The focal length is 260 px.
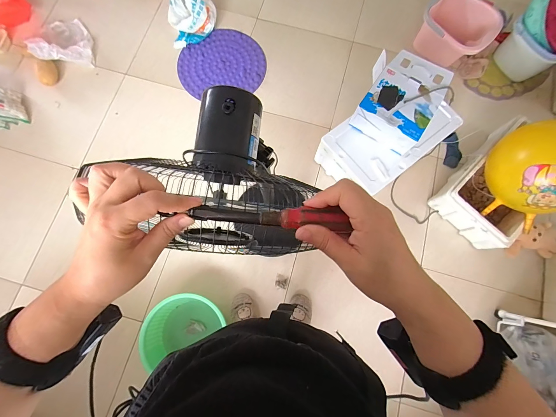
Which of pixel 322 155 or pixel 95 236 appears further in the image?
pixel 322 155

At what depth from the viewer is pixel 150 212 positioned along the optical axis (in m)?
0.214

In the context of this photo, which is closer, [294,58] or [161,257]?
[161,257]

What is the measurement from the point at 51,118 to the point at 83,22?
0.632m

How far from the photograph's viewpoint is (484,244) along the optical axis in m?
1.239

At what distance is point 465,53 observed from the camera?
4.784 feet

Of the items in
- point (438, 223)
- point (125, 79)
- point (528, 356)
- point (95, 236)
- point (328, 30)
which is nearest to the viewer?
point (95, 236)

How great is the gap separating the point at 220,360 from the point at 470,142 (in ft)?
5.480

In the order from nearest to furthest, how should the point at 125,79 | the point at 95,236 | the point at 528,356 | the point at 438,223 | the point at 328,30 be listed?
1. the point at 95,236
2. the point at 528,356
3. the point at 438,223
4. the point at 125,79
5. the point at 328,30

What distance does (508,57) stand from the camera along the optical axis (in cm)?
143.7

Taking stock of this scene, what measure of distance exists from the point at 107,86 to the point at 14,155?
59.4cm

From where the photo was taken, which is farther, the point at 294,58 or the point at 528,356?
the point at 294,58

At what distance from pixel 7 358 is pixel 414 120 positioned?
124.5 cm

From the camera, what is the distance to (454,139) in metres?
1.434

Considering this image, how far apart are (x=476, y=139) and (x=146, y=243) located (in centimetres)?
172.9

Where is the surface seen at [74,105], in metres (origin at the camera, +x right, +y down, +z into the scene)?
(-1.127, -0.569, 1.459)

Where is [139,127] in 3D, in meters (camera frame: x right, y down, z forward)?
(-0.762, -0.446, 1.452)

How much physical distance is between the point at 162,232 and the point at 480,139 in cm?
171.9

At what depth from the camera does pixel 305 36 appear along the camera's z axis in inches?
64.05

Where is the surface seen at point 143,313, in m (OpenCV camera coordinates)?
(-0.620, 0.485, 1.214)

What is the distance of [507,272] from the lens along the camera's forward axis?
126.9 centimetres

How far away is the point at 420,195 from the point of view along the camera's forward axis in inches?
54.72

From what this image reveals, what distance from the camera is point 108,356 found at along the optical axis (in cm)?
116.0
